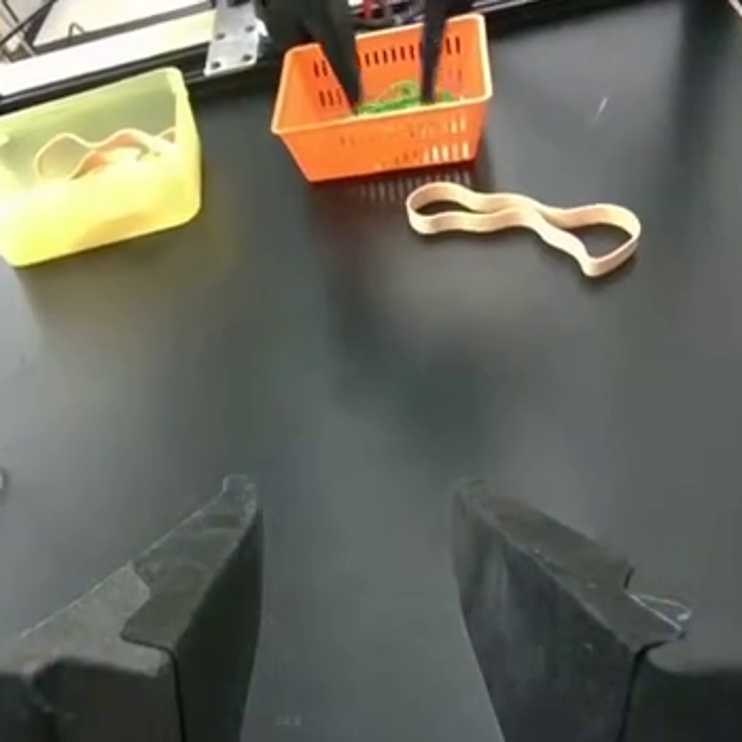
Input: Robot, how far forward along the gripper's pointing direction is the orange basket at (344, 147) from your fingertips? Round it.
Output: 17 inches
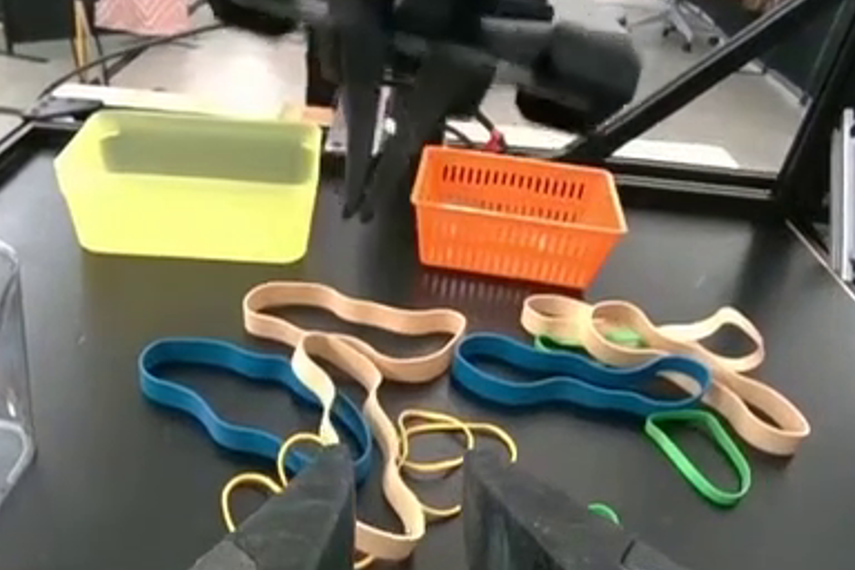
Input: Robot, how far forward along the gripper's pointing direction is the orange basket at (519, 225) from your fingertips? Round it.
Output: 16 inches
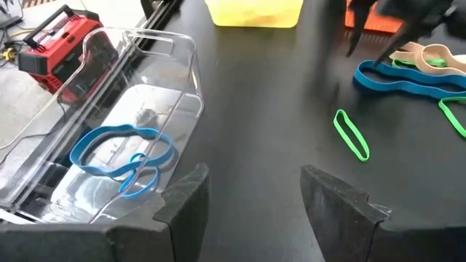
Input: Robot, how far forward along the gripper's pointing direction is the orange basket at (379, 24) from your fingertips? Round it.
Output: 14 inches
